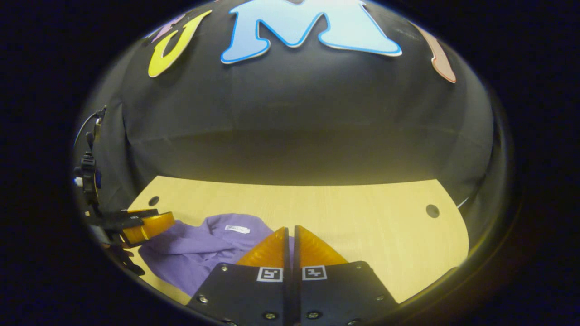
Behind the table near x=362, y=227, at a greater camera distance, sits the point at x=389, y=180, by 10 cm.
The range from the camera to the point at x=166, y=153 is 38 cm.
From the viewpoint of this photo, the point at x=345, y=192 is 35 cm away.
